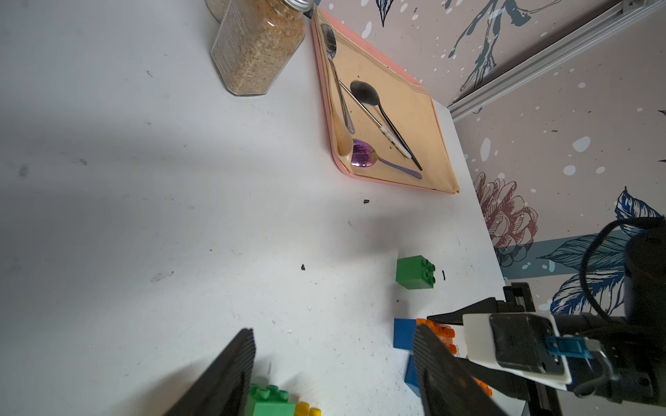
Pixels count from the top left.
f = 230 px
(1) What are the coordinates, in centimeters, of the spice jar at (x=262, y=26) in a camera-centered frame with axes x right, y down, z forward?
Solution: (-5.4, -12.8, 18.1)
